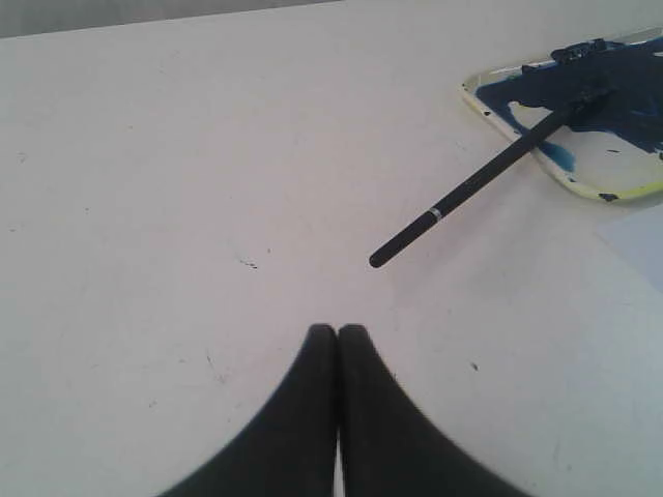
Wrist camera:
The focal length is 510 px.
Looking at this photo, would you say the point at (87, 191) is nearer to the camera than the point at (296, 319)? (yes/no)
no
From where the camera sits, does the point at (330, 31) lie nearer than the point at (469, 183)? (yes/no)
no
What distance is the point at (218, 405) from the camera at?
26.7 centimeters
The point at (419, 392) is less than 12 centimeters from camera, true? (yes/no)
no
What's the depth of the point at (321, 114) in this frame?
45.9 centimeters
